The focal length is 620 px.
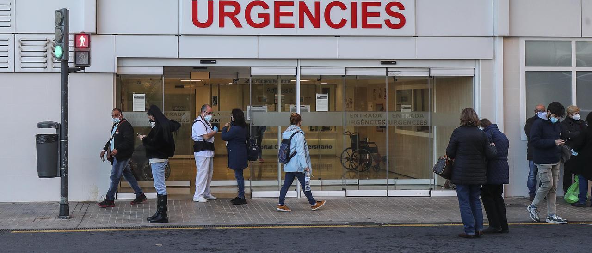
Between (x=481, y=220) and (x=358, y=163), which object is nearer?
(x=481, y=220)

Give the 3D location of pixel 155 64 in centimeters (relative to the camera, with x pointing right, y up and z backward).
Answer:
(-267, 117, -1177)

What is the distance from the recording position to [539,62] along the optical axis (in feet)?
40.5

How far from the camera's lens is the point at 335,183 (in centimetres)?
1245

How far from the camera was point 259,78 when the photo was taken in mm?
12289

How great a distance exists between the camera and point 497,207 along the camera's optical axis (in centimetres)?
857

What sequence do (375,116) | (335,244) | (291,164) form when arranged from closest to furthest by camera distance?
(335,244)
(291,164)
(375,116)

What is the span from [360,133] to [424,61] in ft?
6.26

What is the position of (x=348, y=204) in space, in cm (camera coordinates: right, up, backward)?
(95, -143, -1130)

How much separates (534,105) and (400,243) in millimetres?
5975

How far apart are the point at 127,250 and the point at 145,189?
4.76 m

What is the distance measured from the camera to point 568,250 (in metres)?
7.47

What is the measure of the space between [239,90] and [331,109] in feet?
6.37

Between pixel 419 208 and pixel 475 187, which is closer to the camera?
pixel 475 187

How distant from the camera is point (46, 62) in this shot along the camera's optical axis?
1130 centimetres

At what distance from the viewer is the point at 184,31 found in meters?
11.6

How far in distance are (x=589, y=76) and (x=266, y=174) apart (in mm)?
6792

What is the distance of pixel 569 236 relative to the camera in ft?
27.6

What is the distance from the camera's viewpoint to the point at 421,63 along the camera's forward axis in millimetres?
12266

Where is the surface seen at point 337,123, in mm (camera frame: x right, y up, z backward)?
(817, 50, -12258)

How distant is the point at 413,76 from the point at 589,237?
5.02 m

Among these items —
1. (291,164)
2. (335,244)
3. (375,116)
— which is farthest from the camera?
(375,116)
